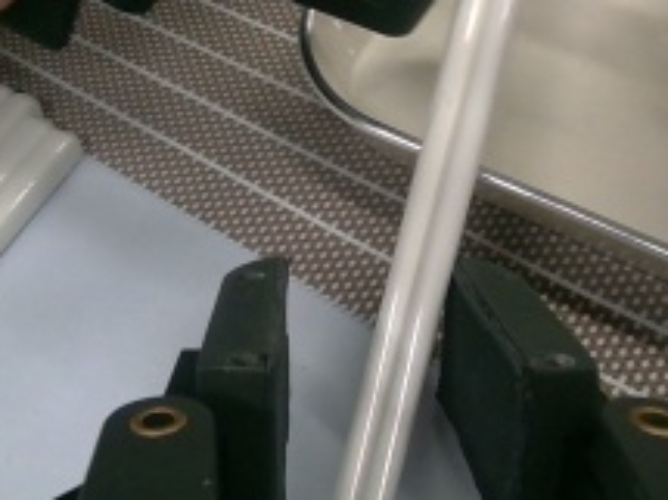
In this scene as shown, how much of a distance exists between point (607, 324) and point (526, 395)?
0.056 meters

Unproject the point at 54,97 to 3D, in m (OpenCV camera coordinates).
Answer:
(-0.067, -0.036, 0.161)

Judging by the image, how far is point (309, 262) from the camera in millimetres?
131

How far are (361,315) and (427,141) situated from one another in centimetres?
4.2

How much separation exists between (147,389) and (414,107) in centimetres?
7.8

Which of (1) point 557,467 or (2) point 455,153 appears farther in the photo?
(2) point 455,153

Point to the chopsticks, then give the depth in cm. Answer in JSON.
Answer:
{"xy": [424, 240], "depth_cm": 8.9}

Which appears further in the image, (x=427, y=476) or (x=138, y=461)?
(x=427, y=476)

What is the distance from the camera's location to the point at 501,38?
0.100 meters

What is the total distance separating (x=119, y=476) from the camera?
0.198 feet

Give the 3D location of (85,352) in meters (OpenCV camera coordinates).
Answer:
(-0.048, 0.020, 0.128)

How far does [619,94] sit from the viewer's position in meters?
0.138

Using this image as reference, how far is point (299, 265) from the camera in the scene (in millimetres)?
131

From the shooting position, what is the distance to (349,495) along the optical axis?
82 millimetres

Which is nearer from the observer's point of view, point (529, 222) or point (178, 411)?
point (178, 411)

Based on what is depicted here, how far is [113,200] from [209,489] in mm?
98

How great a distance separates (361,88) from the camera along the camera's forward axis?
0.482ft

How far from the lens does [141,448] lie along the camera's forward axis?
0.064 m
